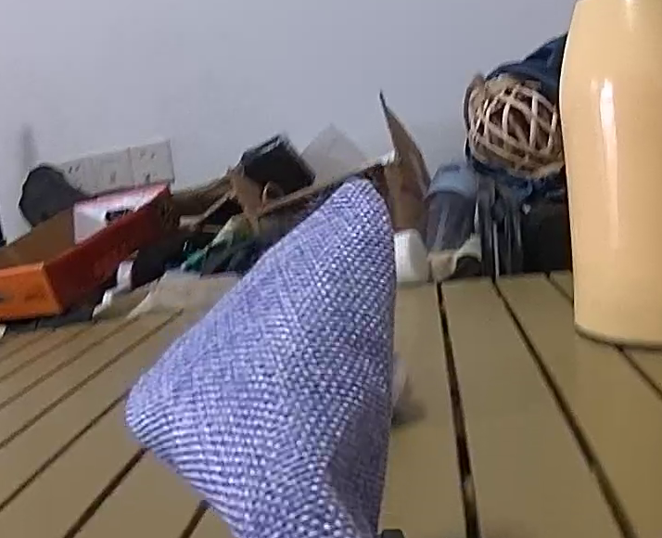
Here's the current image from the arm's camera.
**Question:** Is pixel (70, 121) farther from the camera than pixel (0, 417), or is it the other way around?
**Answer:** pixel (70, 121)

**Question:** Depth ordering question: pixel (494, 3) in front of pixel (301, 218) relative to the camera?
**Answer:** no

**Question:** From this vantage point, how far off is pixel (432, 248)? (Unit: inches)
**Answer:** about 35.2 inches

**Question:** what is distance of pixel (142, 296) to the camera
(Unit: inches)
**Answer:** about 34.3 inches

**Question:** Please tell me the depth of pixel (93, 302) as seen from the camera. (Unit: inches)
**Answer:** about 37.3 inches

